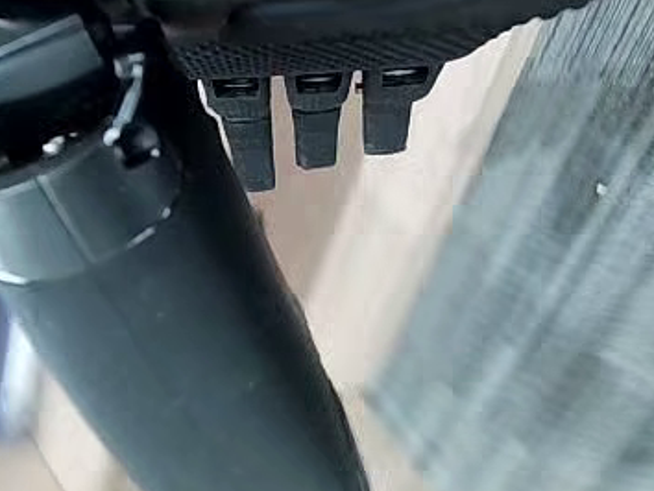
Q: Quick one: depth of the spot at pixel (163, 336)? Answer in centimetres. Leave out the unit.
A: 6.2
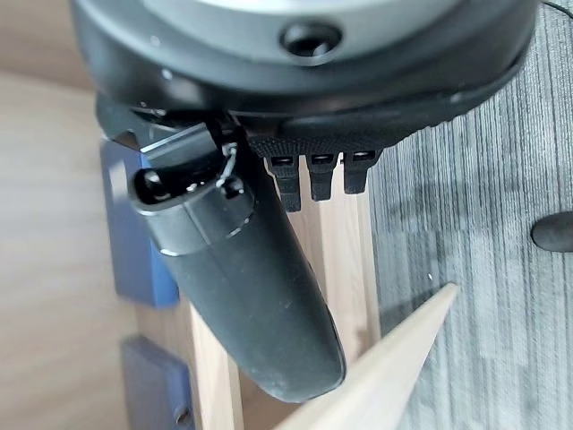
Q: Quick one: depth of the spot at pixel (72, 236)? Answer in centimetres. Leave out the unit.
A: 48.5
